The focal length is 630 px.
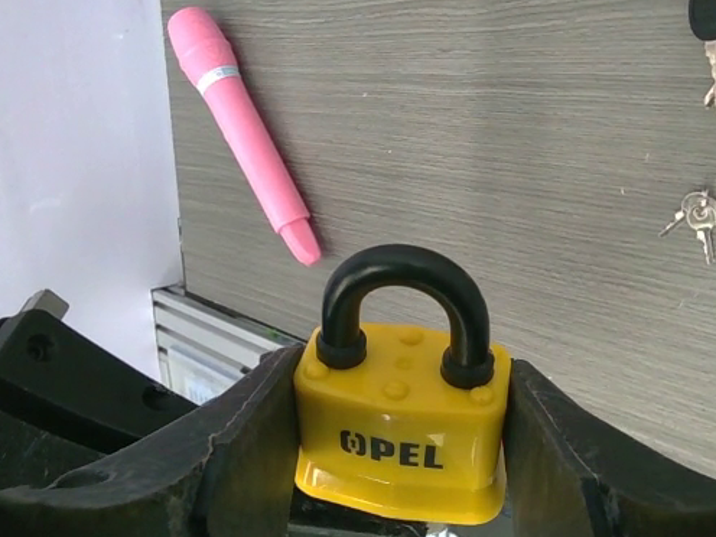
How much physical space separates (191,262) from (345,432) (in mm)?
588

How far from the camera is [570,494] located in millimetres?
75

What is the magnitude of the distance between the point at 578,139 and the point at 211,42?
322 millimetres

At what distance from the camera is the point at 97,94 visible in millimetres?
673

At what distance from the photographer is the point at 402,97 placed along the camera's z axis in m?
0.44

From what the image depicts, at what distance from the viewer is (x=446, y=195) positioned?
1.404 feet

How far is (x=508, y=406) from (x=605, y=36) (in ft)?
0.91

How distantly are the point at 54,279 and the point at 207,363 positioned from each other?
178 millimetres

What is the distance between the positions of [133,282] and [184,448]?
2.272 ft

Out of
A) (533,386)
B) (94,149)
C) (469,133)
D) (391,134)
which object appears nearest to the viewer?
(533,386)

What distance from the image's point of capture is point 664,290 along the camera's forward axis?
33.3 cm

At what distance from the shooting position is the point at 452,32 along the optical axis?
1.306 feet

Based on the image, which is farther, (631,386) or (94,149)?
(94,149)

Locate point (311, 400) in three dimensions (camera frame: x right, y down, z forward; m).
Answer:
(-0.009, 0.027, 0.126)

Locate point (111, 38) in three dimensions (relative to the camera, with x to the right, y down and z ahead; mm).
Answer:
(-249, -234, 672)

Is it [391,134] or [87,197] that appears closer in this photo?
[391,134]

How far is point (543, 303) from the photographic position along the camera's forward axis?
39.0 cm

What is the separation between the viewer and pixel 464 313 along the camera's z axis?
0.375 feet

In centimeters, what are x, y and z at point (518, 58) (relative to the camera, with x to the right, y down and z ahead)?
(9.6, -12.4, 36.9)

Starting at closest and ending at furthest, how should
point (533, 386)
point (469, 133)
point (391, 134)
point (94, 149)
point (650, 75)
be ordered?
point (533, 386) < point (650, 75) < point (469, 133) < point (391, 134) < point (94, 149)

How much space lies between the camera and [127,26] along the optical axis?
2.233 feet

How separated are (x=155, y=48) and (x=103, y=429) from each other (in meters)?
0.62

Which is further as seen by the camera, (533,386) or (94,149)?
(94,149)
